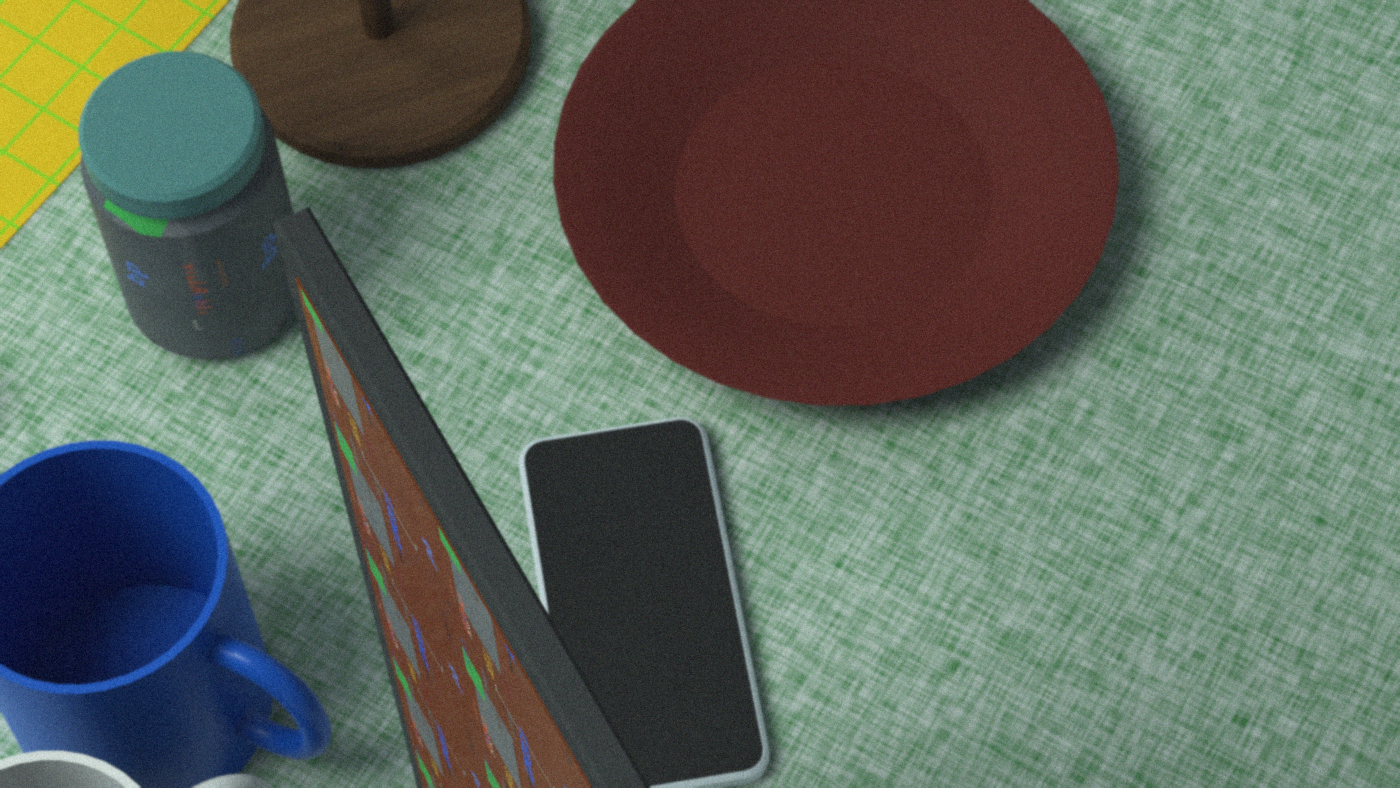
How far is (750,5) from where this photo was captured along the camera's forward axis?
3.769ft

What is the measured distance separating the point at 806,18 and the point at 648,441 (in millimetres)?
194

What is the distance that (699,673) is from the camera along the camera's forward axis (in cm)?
101.8

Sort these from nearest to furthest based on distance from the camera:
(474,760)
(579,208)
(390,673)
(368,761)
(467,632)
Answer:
(467,632) < (474,760) < (390,673) < (368,761) < (579,208)

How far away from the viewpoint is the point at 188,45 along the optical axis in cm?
116.1

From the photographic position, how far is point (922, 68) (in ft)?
3.753

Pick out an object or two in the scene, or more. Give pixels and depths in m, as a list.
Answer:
- jar (189, 202): 1.001 m
- phone (648, 595): 1.033 m

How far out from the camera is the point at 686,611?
3.378ft

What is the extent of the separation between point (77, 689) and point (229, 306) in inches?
7.47

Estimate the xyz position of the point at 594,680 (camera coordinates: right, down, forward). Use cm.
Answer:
(-3.6, 9.8, 101.7)

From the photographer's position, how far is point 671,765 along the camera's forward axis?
1.002 metres

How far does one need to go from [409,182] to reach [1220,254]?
0.305 m

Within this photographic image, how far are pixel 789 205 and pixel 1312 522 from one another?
0.226 metres

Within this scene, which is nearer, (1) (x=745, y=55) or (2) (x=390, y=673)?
(2) (x=390, y=673)

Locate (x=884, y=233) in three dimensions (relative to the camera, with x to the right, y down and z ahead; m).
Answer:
(0.069, -0.060, 1.110)

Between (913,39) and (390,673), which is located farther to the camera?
(913,39)

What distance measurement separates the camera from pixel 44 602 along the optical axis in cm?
101.7

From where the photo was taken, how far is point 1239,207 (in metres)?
1.118
